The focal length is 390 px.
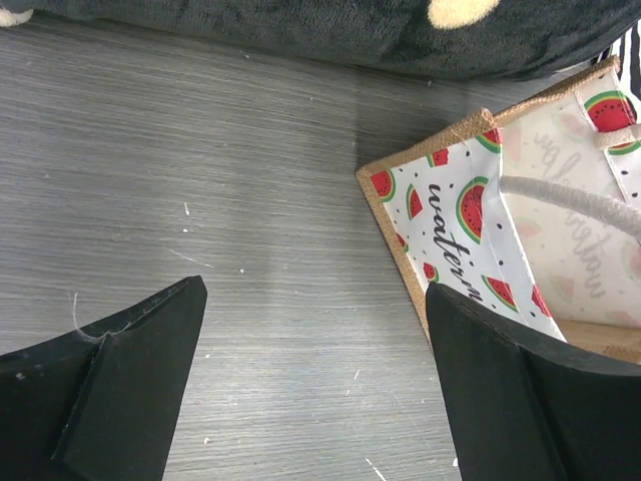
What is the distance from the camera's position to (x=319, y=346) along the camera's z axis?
342 millimetres

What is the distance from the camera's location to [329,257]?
35.1 cm

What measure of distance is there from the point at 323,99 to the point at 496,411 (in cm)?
32.2

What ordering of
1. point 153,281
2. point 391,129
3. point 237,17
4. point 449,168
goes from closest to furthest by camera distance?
point 237,17 → point 449,168 → point 153,281 → point 391,129

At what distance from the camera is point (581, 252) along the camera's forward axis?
0.34 meters

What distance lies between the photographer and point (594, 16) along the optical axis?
0.857 ft

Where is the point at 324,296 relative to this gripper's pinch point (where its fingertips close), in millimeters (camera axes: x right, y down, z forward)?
(6, 31, 197)

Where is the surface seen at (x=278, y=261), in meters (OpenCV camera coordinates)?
(-0.035, 0.016, 0.337)

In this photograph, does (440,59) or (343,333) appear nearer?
(440,59)

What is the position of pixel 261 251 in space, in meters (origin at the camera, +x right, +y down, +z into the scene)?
(-0.049, 0.008, 0.333)

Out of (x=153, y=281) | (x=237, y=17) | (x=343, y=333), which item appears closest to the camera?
(x=237, y=17)

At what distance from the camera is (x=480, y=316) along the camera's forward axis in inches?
4.17

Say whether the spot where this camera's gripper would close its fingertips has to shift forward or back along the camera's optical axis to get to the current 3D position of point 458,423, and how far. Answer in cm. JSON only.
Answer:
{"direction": "back", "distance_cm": 3.4}

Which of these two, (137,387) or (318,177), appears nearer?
(137,387)

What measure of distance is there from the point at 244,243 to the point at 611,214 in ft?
0.82

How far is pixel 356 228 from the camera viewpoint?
0.36 m

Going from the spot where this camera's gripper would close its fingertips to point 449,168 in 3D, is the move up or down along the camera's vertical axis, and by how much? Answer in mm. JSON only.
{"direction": "up", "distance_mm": 68}

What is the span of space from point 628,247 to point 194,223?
0.35m

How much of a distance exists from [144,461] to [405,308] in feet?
0.98

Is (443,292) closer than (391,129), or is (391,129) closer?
(443,292)

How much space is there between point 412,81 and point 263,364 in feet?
1.00

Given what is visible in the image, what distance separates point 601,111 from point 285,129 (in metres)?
0.24

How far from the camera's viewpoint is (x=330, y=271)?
0.35 metres

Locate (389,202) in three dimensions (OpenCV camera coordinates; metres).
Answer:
(0.062, -0.035, 0.356)

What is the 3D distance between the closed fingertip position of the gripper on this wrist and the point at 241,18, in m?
0.18

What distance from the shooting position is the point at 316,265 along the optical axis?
347 millimetres

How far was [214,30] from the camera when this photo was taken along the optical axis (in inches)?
9.93
